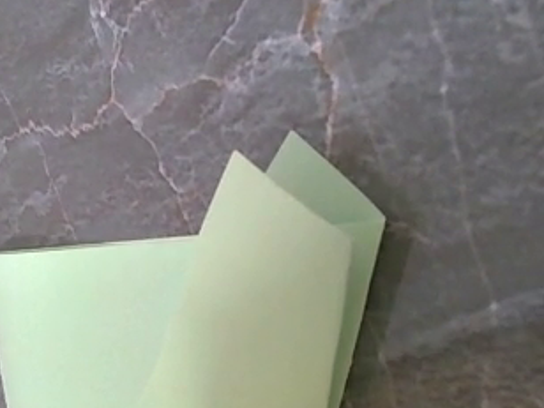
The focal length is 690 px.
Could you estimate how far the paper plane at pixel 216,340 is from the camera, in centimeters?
about 8.5 cm
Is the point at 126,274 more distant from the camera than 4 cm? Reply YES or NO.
YES
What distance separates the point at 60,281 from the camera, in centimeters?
about 10.4 cm
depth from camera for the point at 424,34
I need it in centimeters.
about 6.7 cm
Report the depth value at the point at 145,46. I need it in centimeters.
about 8.9 cm
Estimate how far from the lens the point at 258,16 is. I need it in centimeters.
about 7.8 cm
